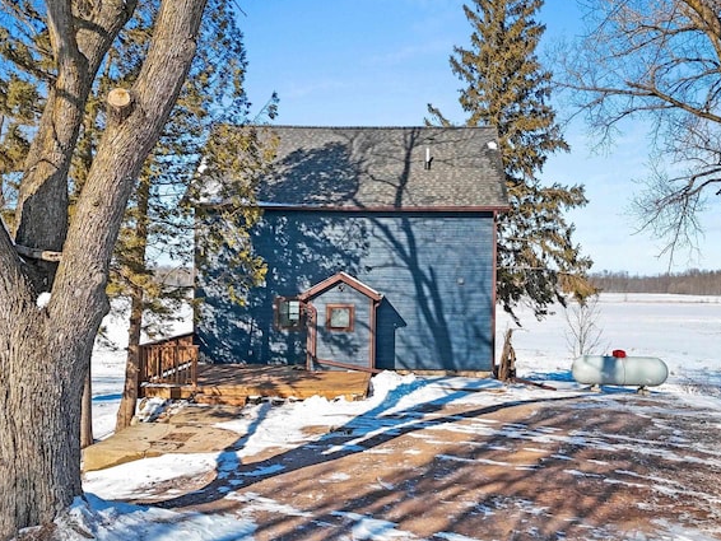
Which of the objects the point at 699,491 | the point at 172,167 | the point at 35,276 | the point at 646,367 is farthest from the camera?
the point at 646,367

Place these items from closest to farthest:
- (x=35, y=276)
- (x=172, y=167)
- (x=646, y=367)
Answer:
(x=35, y=276)
(x=172, y=167)
(x=646, y=367)

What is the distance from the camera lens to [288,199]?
13.9m

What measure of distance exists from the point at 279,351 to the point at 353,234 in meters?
3.55

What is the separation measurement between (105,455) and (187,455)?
1043mm

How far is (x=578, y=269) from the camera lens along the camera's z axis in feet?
57.2

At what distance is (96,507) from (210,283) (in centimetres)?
877

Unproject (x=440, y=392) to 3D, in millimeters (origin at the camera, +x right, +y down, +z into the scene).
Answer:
(1704, 2610, 11293)

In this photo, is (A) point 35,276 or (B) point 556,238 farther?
(B) point 556,238

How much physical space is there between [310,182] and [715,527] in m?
11.7

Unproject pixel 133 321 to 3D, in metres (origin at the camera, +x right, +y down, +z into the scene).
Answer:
(-4.13, 0.93, 9.77)

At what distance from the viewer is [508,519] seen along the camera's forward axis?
5.06 meters

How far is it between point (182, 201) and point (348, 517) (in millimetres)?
6683

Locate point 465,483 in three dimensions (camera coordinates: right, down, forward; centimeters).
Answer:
(121, 245, 607)

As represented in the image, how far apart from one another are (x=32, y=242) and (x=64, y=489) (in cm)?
202

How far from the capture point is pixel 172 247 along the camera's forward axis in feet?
32.7

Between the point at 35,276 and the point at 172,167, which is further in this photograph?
the point at 172,167

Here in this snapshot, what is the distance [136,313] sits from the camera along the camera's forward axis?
9569 mm

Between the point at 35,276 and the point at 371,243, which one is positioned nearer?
the point at 35,276

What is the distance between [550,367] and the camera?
2312cm

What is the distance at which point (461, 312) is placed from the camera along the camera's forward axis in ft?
44.0

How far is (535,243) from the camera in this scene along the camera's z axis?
58.2 feet

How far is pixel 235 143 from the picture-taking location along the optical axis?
31.3ft
